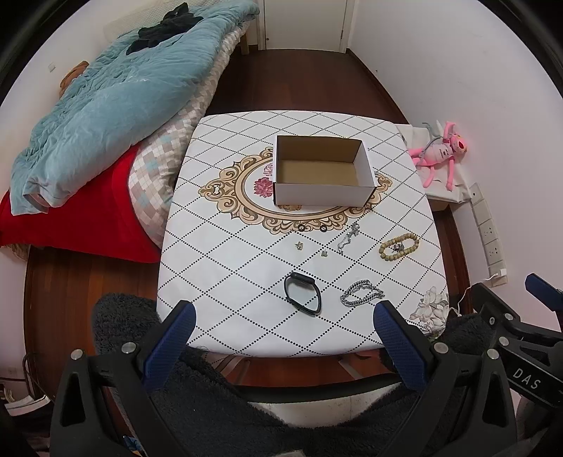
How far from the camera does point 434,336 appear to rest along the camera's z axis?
0.32m

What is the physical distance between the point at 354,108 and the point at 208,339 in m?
1.47

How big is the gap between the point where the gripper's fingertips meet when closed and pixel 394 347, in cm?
7.3

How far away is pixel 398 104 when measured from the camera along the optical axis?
1.10 meters

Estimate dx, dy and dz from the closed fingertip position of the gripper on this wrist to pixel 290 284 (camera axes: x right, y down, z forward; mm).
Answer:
(13, 39, 216)

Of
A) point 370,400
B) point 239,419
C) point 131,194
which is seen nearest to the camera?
point 239,419

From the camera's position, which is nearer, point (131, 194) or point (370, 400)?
point (370, 400)

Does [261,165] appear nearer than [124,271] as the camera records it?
Yes

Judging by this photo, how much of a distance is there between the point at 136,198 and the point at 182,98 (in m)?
0.32

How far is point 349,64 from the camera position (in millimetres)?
1497

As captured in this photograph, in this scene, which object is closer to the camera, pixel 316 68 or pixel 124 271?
pixel 124 271

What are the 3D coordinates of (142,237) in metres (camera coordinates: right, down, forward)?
(-0.354, -0.005, 0.461)

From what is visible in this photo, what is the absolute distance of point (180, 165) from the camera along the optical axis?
488 mm

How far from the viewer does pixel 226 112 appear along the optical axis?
1.14m

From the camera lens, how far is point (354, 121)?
0.50m

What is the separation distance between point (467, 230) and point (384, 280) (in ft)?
2.46

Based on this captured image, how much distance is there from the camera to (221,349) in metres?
0.30

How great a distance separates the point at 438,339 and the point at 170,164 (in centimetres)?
72.1

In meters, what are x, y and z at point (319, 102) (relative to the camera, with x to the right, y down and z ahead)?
(0.235, -0.884, 1.189)

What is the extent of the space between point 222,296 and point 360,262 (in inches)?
9.52

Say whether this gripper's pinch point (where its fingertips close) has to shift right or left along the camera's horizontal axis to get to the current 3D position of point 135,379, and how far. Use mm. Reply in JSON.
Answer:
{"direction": "left", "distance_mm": 48}

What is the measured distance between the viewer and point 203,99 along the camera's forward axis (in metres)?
0.57

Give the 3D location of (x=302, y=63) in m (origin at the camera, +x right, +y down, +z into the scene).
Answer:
(0.169, -1.566, 1.447)

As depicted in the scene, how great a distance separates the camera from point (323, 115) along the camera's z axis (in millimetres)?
503

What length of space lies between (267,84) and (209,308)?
1.55 m

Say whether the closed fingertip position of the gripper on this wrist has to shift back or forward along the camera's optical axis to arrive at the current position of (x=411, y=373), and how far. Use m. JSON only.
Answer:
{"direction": "back", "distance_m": 0.067}

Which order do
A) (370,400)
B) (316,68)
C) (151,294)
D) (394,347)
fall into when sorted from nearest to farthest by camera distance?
(394,347), (370,400), (151,294), (316,68)
